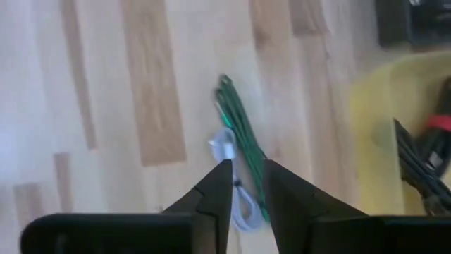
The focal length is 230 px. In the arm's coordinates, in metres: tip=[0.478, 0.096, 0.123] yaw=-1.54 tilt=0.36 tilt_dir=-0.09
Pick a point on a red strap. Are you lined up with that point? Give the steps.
Red strap: at (439, 121)
Spot straight below the gripper: (231, 147)
Gap right in the picture ≈ 0.213 m
Gap up in the picture ≈ 0.026 m
Picture right, in the arm's axes = (cos(yaw), sin(yaw)) = (cos(-1.54), sin(-1.54)) = (0.031, -1.000)
Picture up, in the arm's axes = (-sin(yaw), cos(yaw)) = (1.000, 0.031)
Move = gap right · picture right + gap up · picture up = 0.213 · (0.031, -1.000) + 0.026 · (1.000, 0.031) = (0.033, -0.212) m
Target = tip + move = (0.478, 0.096) + (0.033, -0.212) = (0.511, -0.116) m
Distance to move = √(0.033² + (-0.212)²) = 0.215 m
Lined up (within 0.02 m)? 0.215 ≥ 0.02, so no
